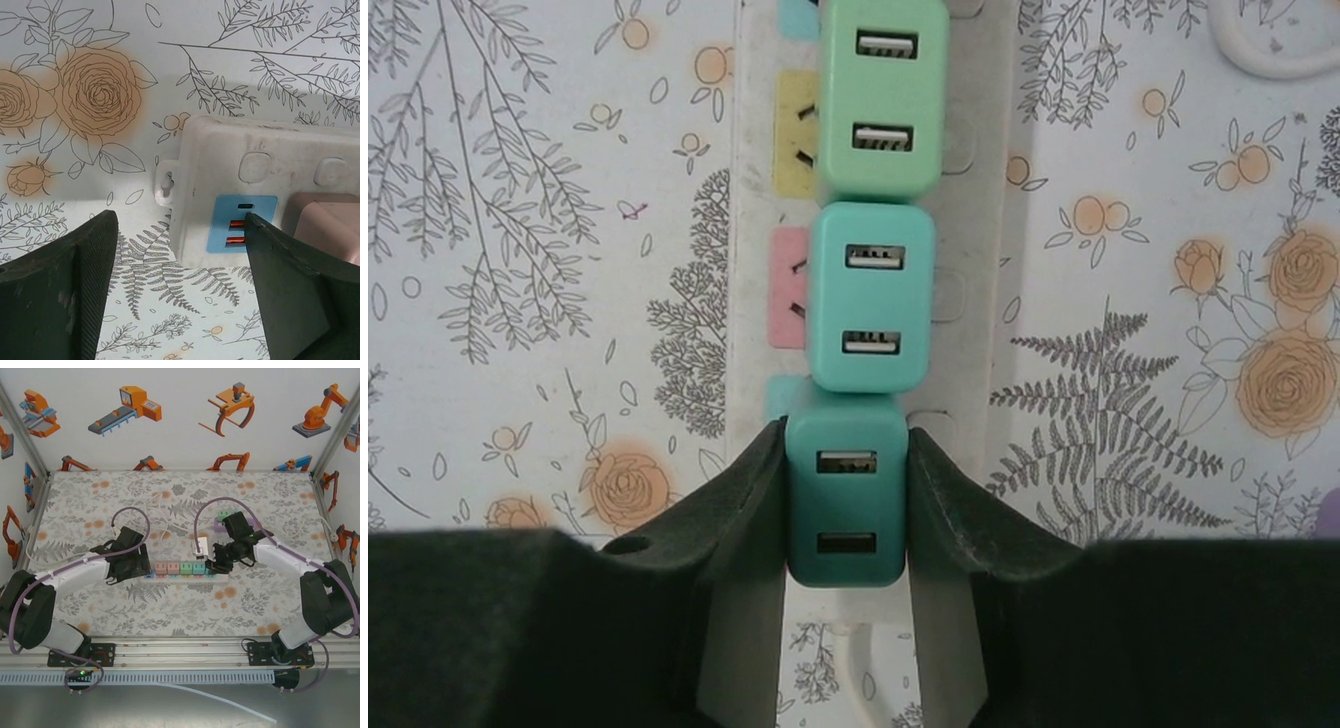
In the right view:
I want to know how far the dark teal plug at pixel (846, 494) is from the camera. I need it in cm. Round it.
Estimated at 13 cm.
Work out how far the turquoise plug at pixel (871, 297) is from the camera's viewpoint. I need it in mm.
It's about 127 mm away.
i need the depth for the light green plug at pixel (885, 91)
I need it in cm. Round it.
Estimated at 12 cm.
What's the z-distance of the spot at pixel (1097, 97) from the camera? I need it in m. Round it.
Somewhere near 0.20 m.
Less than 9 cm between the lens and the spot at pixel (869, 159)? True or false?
false
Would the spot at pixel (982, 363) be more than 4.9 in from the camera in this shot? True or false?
true
